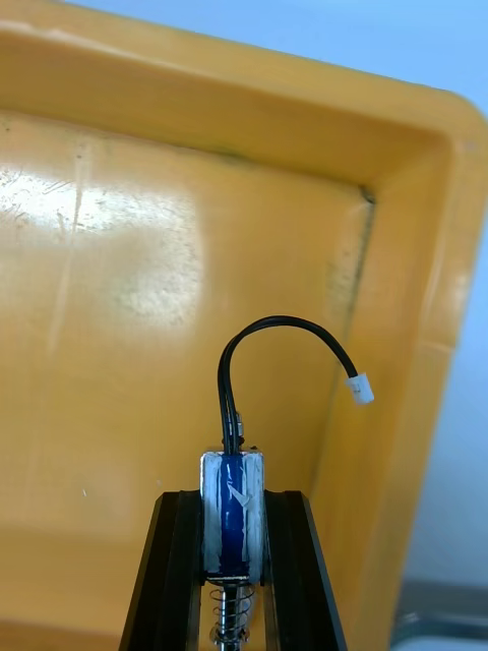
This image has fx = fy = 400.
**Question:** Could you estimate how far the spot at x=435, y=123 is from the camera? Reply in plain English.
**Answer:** The spot at x=435, y=123 lies at roughly 5.8 in from the camera.

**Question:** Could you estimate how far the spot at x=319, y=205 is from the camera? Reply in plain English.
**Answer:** The spot at x=319, y=205 lies at roughly 8.4 in from the camera.

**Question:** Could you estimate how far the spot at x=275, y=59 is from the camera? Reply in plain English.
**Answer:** The spot at x=275, y=59 lies at roughly 5.6 in from the camera.

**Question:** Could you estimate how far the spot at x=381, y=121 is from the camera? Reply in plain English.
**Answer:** The spot at x=381, y=121 lies at roughly 5.9 in from the camera.

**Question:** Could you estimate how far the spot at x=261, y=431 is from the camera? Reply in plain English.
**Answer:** The spot at x=261, y=431 lies at roughly 8.6 in from the camera.

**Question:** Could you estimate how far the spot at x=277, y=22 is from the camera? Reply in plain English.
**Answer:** The spot at x=277, y=22 lies at roughly 8.3 in from the camera.

